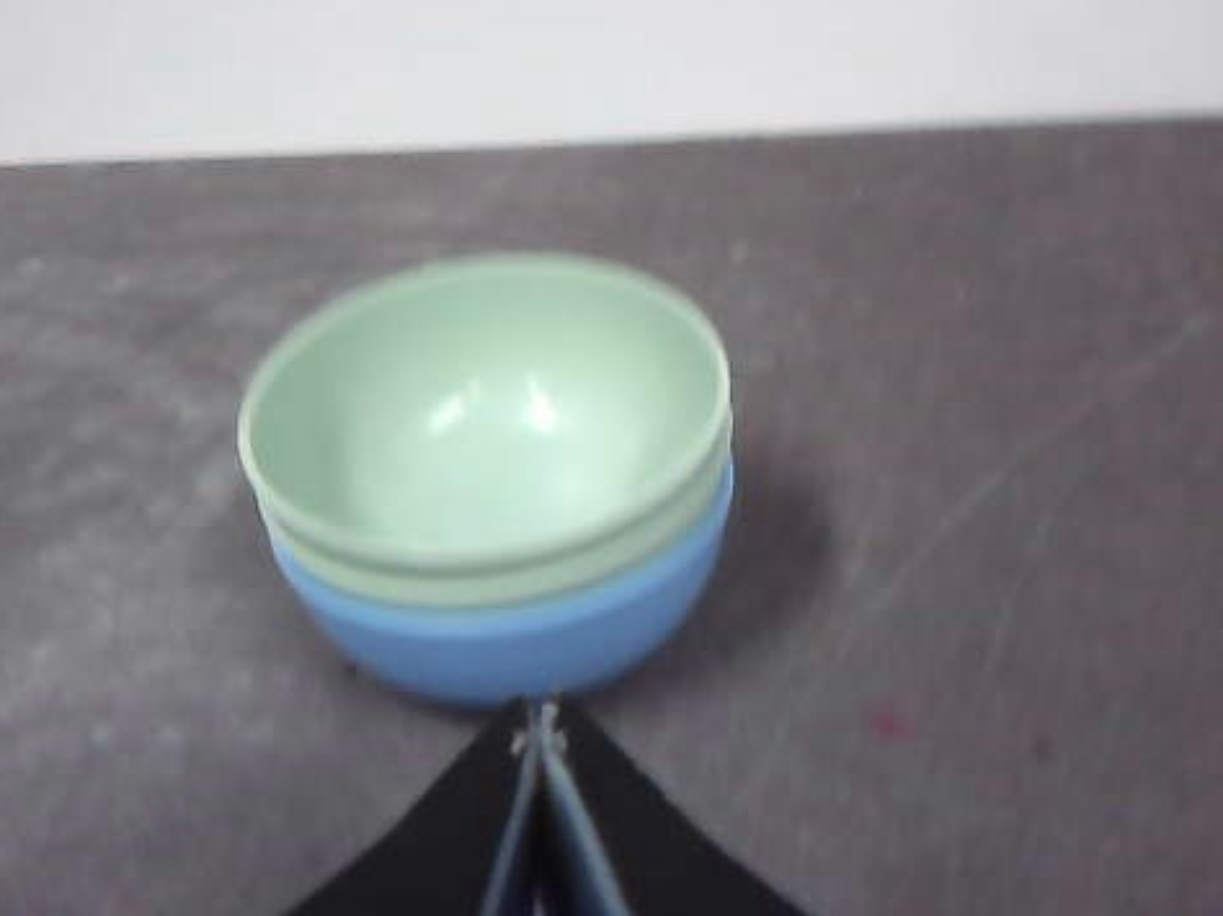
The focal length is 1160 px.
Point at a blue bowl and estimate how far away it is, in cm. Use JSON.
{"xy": [568, 641], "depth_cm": 29.4}
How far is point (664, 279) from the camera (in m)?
0.572
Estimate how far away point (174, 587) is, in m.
0.409
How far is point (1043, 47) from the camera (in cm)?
68.1
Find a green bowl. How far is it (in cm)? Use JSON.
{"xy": [478, 416], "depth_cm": 38.9}
